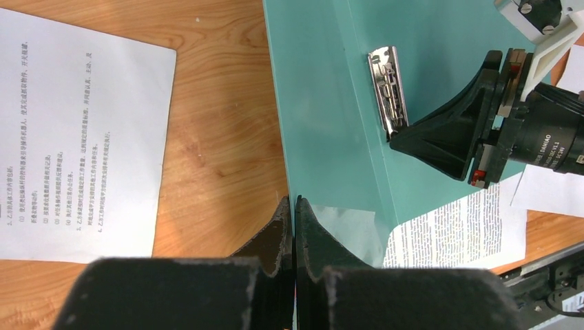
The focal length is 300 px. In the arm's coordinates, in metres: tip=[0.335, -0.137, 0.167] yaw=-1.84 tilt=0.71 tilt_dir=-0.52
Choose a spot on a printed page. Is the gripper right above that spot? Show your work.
Printed page: at (86, 79)
Going straight down, the gripper lands at: (261, 152)
Gap right in the picture: about -0.147 m
Gap up in the picture: about 0.066 m
Picture right, in the arm's axes = (cos(yaw), sin(yaw)) = (cos(-1.84), sin(-1.84)) = (-0.266, -0.964)
Picture up, in the arm's axes = (-sin(yaw), cos(yaw)) = (0.964, -0.266)
Move = gap right * picture right + gap up * picture up = -0.147 * (-0.266, -0.964) + 0.066 * (0.964, -0.266) = (0.103, 0.124) m
Target = tip + move = (0.335, -0.137) + (0.103, 0.124) = (0.438, -0.013) m
Distance to move = sqrt(0.103^2 + 0.124^2) = 0.161 m
Lined up (within 0.02 m)? 0.161 >= 0.02, so no
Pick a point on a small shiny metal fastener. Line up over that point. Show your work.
Small shiny metal fastener: at (383, 67)
Going straight down, the gripper lands at: (261, 152)
Gap right in the picture: about 0.120 m
Gap up in the picture: about 0.086 m
Picture right, in the arm's axes = (cos(yaw), sin(yaw)) = (cos(-1.84), sin(-1.84)) = (-0.266, -0.964)
Picture up, in the arm's axes = (-sin(yaw), cos(yaw)) = (0.964, -0.266)
Move = gap right * picture right + gap up * picture up = 0.120 * (-0.266, -0.964) + 0.086 * (0.964, -0.266) = (0.051, -0.139) m
Target = tip + move = (0.335, -0.137) + (0.051, -0.139) = (0.386, -0.276) m
Distance to move = sqrt(0.051^2 + (-0.139)^2) = 0.148 m
Lined up before the move (within 0.02 m)? 0.148 >= 0.02, so no
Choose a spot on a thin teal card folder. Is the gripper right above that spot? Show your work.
Thin teal card folder: at (370, 190)
Going straight down, the gripper lands at: (261, 152)
Gap right in the picture: about 0.119 m
Gap up in the picture: about -0.044 m
Picture right, in the arm's axes = (cos(yaw), sin(yaw)) = (cos(-1.84), sin(-1.84)) = (-0.266, -0.964)
Picture up, in the arm's axes = (-sin(yaw), cos(yaw)) = (0.964, -0.266)
Move = gap right * picture right + gap up * picture up = 0.119 * (-0.266, -0.964) + (-0.044) * (0.964, -0.266) = (-0.074, -0.103) m
Target = tip + move = (0.335, -0.137) + (-0.074, -0.103) = (0.261, -0.240) m
Distance to move = sqrt((-0.074)^2 + (-0.103)^2) = 0.127 m
Lined up (within 0.02 m)? 0.127 >= 0.02, so no
